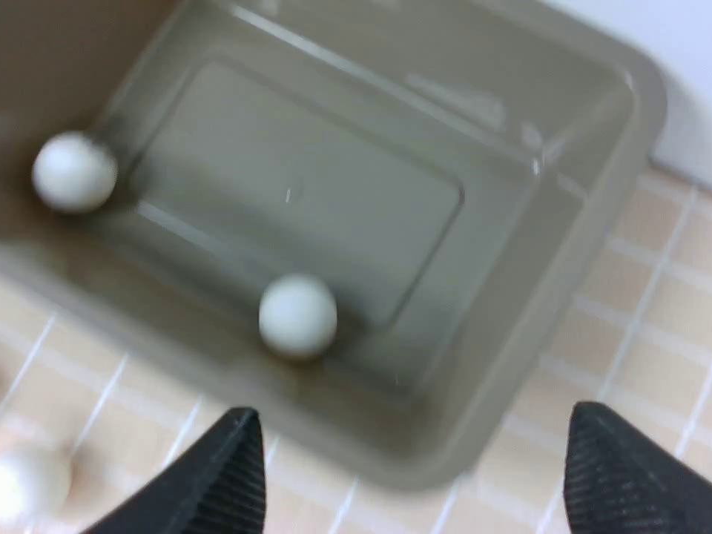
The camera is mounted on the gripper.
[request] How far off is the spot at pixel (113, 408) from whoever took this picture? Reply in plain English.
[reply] The spot at pixel (113, 408) sits about 36.5 centimetres away.
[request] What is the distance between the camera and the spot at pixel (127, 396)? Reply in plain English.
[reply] 36.6 centimetres.
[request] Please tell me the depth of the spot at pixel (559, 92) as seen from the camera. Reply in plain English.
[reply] It's about 33.2 centimetres away.
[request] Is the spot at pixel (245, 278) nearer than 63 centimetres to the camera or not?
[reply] Yes
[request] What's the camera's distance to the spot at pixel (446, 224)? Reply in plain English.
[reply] Estimated at 36.9 centimetres.
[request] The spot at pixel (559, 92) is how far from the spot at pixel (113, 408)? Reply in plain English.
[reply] Roughly 28.3 centimetres in a straight line.
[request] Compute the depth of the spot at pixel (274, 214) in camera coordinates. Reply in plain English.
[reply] About 37.7 centimetres from the camera.
